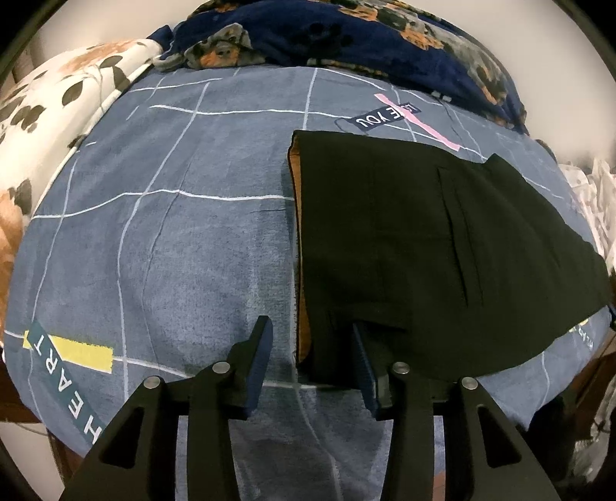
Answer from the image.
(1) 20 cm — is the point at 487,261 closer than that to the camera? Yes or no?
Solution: yes
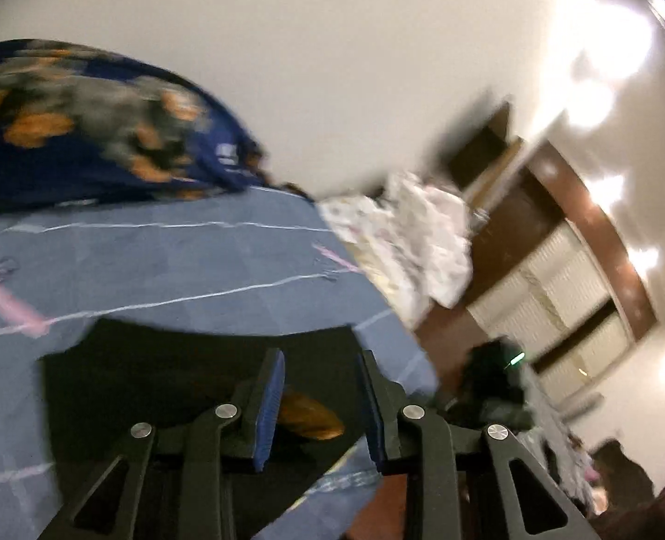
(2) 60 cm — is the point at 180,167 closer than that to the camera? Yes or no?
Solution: yes
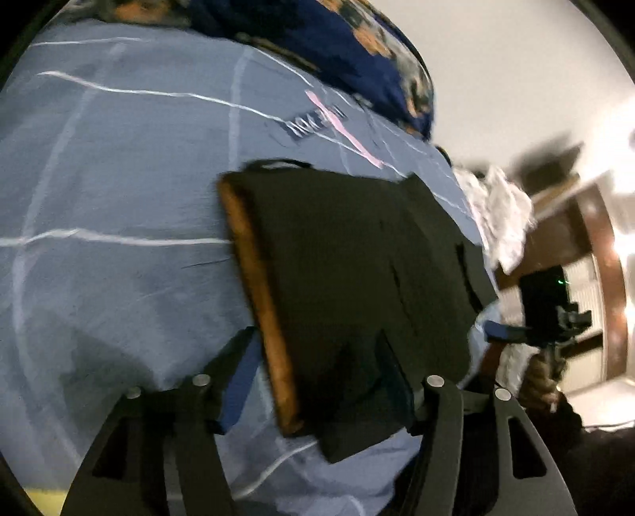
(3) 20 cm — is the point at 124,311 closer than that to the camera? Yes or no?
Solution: yes
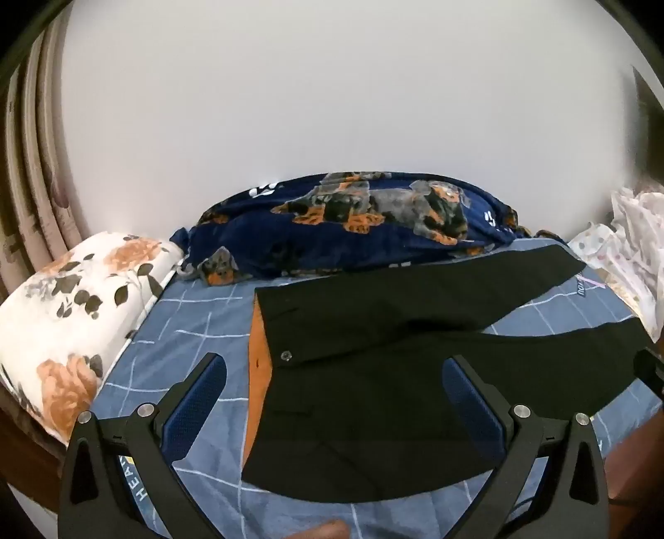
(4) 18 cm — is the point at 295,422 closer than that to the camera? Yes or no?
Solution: no
